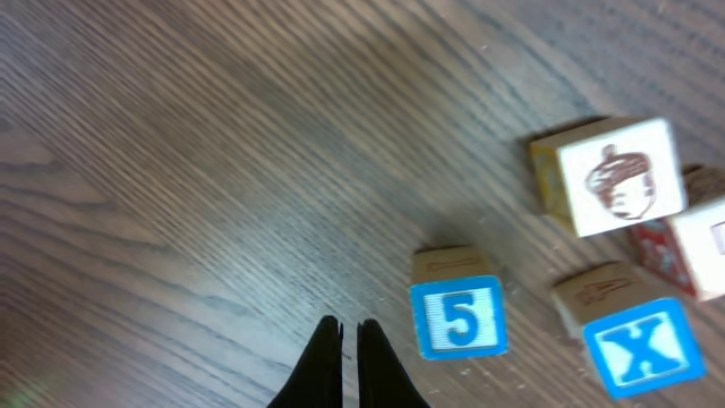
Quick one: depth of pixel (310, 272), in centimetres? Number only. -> 16.5
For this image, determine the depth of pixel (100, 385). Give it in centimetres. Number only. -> 19.8
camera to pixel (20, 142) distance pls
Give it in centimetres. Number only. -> 17.1
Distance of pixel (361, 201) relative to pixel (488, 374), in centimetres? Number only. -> 9.7
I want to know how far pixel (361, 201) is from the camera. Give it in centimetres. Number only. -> 15.4
